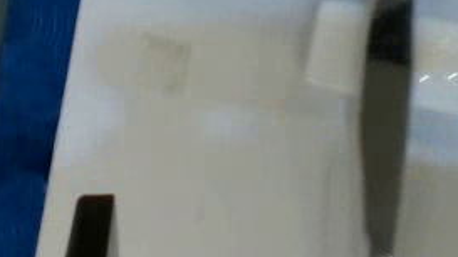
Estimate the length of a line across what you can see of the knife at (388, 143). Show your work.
Actual size ≈ 1.5 cm
Endpoints: (362, 141), (405, 145)
Apparent size = sqrt((405 - 362)^2 + (145 - 141)^2) = 43 px
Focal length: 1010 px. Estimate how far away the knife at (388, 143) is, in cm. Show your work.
Distance = focal length * actual size / apparent size = 1010 * 1.5 / 43 = 35.2 cm
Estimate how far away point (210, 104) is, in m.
0.379
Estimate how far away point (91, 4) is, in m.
0.393
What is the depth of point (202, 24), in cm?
37.9
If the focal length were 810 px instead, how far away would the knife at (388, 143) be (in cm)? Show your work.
Distance = focal length * actual size / apparent size = 810 * 1.5 / 43 = 28.3 cm
